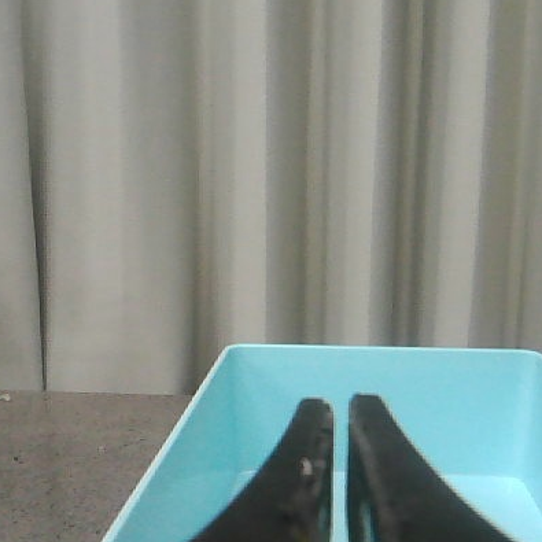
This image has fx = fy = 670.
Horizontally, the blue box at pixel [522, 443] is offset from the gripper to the right.
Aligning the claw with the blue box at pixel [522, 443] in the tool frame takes 14.4 cm to the right and 22.0 cm down.
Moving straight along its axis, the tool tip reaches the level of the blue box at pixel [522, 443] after 34.0 cm.
